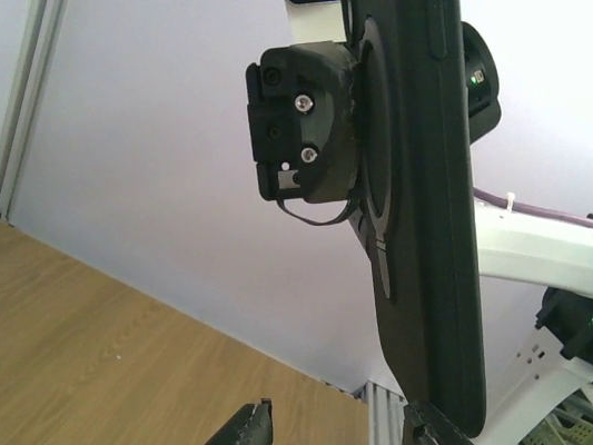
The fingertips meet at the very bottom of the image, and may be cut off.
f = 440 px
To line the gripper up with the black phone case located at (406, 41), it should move 0.01 meters right and 0.08 meters up.
